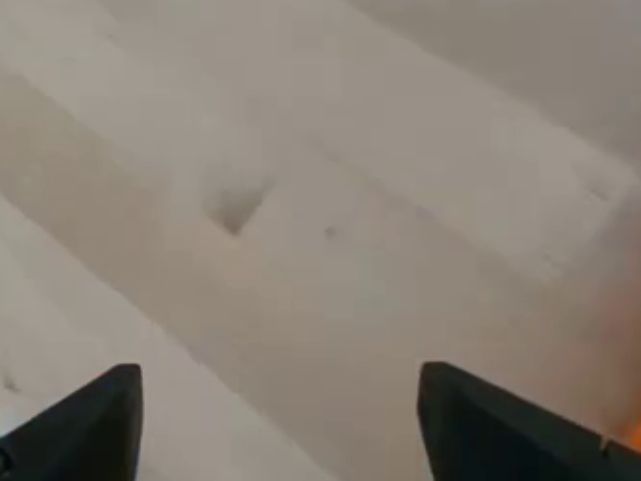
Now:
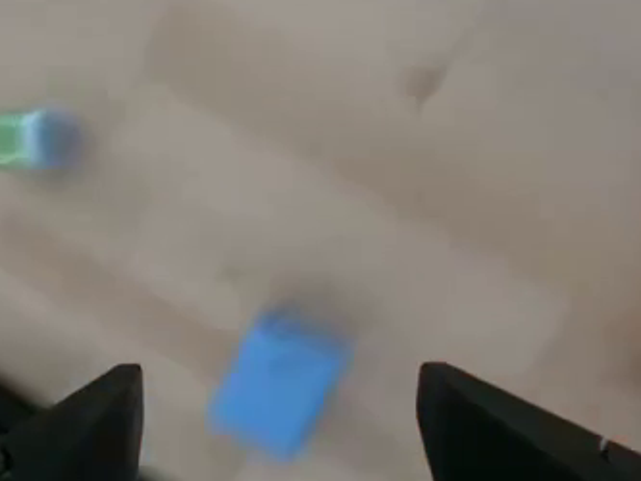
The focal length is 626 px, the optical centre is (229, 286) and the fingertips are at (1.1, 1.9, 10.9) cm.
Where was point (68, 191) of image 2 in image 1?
out of view
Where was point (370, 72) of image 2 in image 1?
[187, 190]
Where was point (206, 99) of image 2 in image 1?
[20, 191]
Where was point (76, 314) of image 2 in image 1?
out of view
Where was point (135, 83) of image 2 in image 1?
out of view
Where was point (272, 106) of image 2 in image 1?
[83, 210]
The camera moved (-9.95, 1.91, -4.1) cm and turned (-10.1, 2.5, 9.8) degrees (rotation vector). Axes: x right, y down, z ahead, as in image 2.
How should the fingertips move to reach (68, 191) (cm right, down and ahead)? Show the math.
In image 1: out of view, so can't triangulate
Depth by eye ≈ 32.5 cm
Right of the camera = (x − centre x) × depth ÷ focal length = (68 − 229) × 32.5 ÷ 626 = -8.4 cm
Down from the camera = (y − centre y) × depth ÷ focal length = (191 − 286) × 32.5 ÷ 626 = -4.9 cm
From the fingertips = (right, down, depth) − fingertips = (-8.4, -4.9, 32.5) − (1.1, 1.9, 10.9) = (-9.5, -6.8, 21.6) cm
Is that point where the fingertips would close? no
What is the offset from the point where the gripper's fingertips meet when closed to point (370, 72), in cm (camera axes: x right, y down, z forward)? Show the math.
In image 1: (187, 190)
Lens distortion: small
With the camera's turn undone = (187, 190) rotated by (10.1, -2.5, -9.8) degrees = (131, 84)
Parallax in x = 131 − 370 = -239 px
Pixels from centre = 131 − 229 = -98 px
Depth = (focal length × move right − pixels from centre × move ahead) ÷ parallax = (626 × (-9.95) − (-98) × (-4.1)) ÷ (-239) = (-6228.7 − 401.8) ÷ (-239) = -6630.5 ÷ (-239) = 27.7 cm
Right of the camera = (x − centre x) × depth ÷ focal length = (370 − 229) × 27.7 ÷ 626 = 6.2 cm
Down from the camera = (y − centre y) × depth ÷ focal length = (72 − 286) × 27.7 ÷ 626 = -9.5 cm
From the fingertips = (right, down, depth) − fingertips = (6.2, -9.5, 27.7) − (1.1, 1.9, 10.9) = (5.1, -11.4, 16.8) cm
Is that point where the fingertips would close? no
